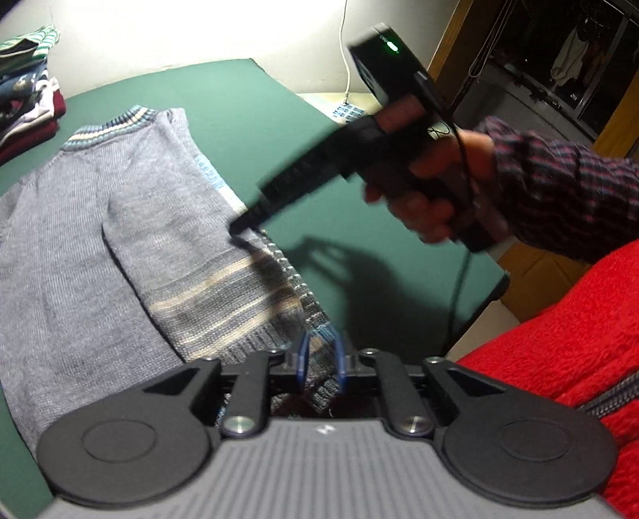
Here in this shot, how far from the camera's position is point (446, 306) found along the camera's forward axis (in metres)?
0.286

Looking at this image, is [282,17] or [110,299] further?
[282,17]

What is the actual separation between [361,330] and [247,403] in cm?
18.3

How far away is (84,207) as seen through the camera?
231 millimetres

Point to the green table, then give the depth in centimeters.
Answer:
(247, 103), 46.6 centimeters

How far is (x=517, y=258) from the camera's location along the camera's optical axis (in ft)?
3.946

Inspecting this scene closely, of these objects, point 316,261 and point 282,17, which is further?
point 282,17

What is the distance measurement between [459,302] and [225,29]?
2.613 ft

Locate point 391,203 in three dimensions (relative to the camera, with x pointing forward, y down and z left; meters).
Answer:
(0.214, -0.048, -0.046)

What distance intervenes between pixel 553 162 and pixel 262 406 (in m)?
0.260

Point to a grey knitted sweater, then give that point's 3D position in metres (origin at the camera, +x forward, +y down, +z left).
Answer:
[80,223], at (0.217, -0.044, 0.248)

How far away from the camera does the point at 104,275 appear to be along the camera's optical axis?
0.638 feet

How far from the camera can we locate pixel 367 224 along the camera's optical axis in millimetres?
332

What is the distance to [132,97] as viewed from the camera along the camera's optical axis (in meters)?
0.418

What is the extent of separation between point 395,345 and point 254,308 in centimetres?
12.0

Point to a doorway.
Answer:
(559,60)

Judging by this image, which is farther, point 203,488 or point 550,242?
point 550,242

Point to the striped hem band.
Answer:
[223, 303]

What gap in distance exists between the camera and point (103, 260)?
202mm

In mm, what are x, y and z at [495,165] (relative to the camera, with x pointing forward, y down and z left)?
(192, -78, -126)

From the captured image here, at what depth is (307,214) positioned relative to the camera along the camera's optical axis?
31.7cm
